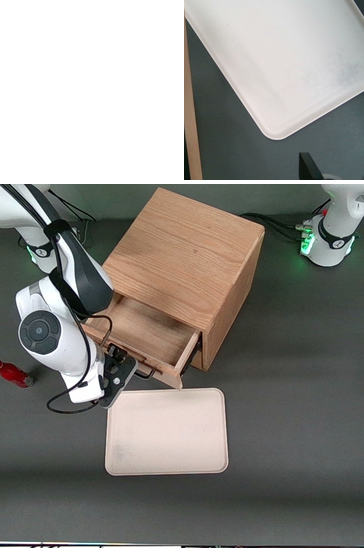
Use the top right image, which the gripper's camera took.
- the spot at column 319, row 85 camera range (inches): 14.8
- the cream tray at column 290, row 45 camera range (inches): 14.4
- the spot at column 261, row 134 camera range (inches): 15.4
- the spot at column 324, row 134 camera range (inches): 15.3
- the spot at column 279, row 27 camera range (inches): 14.2
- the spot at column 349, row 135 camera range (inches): 15.3
